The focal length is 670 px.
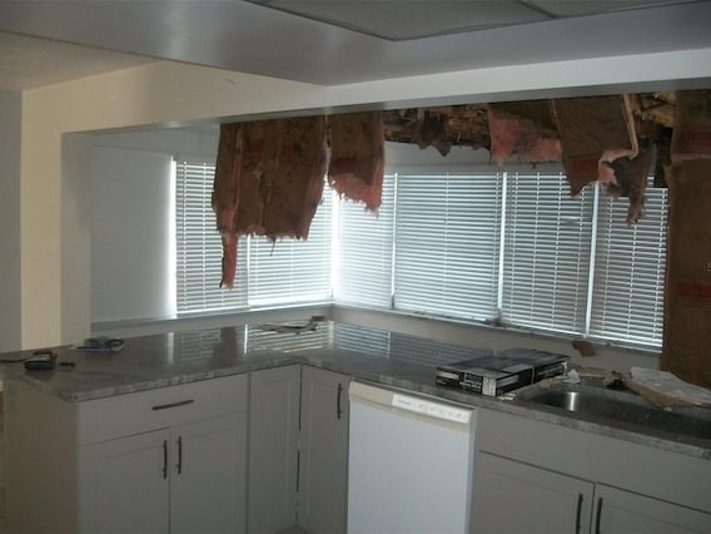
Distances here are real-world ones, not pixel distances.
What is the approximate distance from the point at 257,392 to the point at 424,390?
83 cm

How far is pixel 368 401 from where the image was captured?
297cm

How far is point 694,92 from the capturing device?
2525mm

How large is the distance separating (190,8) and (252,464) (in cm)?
209

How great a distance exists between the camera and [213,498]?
303 centimetres

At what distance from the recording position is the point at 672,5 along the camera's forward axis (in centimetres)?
169

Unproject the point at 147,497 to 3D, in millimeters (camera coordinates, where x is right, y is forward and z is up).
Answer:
(-862, 2773, -950)

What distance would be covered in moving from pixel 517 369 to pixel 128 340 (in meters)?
2.01

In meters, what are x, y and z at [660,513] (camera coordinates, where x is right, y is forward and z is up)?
(1.01, 2.23, -0.82)

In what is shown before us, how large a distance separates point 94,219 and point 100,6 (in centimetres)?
382

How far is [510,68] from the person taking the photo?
254 cm

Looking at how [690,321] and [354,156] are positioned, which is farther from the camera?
[354,156]

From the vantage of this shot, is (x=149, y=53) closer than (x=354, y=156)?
Yes

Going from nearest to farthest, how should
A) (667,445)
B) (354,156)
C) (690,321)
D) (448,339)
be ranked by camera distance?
1. (667,445)
2. (690,321)
3. (354,156)
4. (448,339)

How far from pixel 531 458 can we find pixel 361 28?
165 cm

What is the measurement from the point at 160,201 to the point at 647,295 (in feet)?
13.3

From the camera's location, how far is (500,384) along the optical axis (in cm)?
268

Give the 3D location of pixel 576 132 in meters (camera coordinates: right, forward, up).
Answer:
(0.84, 2.56, 0.51)

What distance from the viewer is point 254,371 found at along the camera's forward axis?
3.14 meters

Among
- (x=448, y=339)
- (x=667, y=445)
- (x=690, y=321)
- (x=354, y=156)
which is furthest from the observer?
(x=448, y=339)

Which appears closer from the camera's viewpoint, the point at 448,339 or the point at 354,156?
the point at 354,156

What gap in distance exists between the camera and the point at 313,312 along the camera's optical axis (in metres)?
7.14

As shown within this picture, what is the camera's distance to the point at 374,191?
10.6 ft
